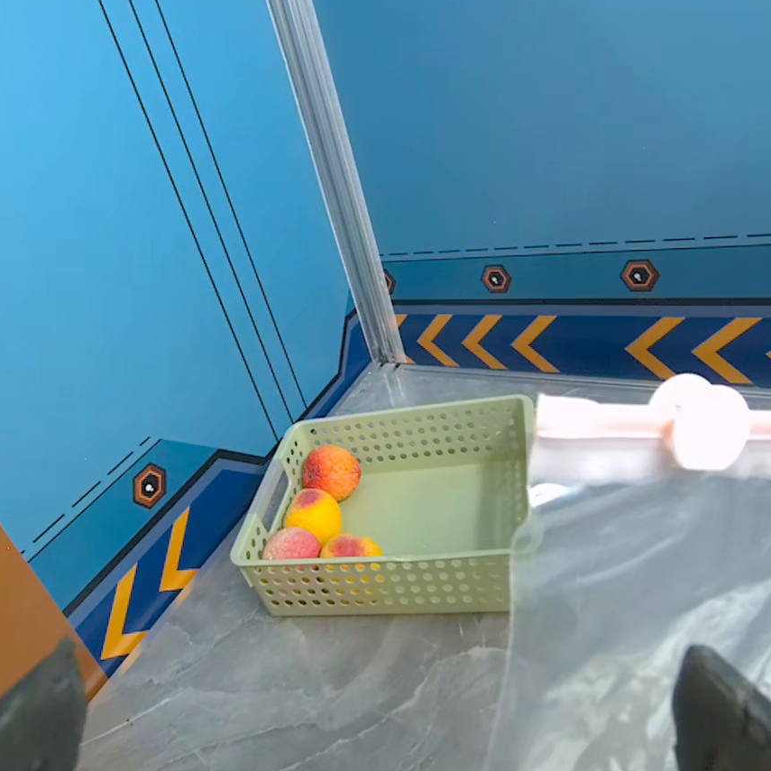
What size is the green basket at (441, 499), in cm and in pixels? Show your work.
Actual span ≈ 29.7 cm
Edge pixels: (251, 508), (528, 503)
Apparent span = √((528 - 251)² + (508 - 503)²) = 277 px
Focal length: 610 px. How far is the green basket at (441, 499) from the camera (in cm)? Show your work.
Distance from the camera = focal length × actual span / apparent span = 610 × 29.7 / 277 = 65.4 cm
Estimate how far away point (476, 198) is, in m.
0.846
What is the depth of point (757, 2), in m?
0.596
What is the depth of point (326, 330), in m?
0.937
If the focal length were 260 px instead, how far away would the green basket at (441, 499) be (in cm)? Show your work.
Distance from the camera = focal length × actual span / apparent span = 260 × 29.7 / 277 = 27.9 cm
